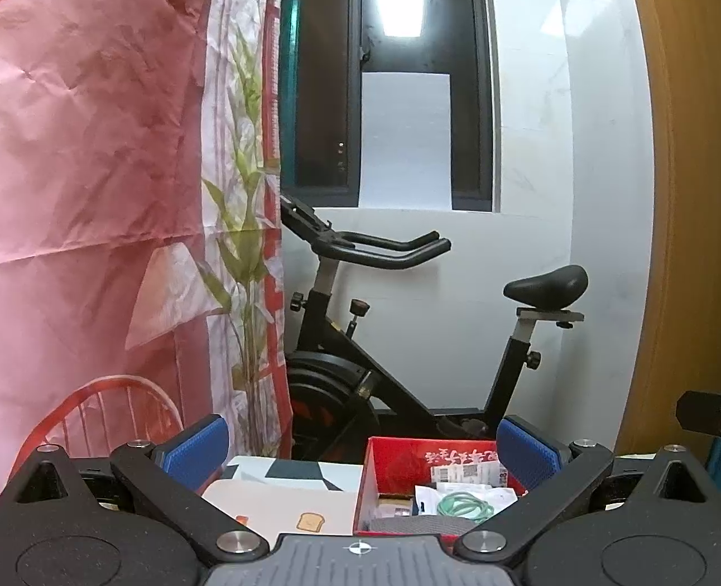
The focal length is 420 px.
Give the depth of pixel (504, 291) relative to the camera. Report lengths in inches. 44.1
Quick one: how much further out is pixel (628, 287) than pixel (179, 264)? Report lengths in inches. 13.7
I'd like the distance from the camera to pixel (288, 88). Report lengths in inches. 60.7
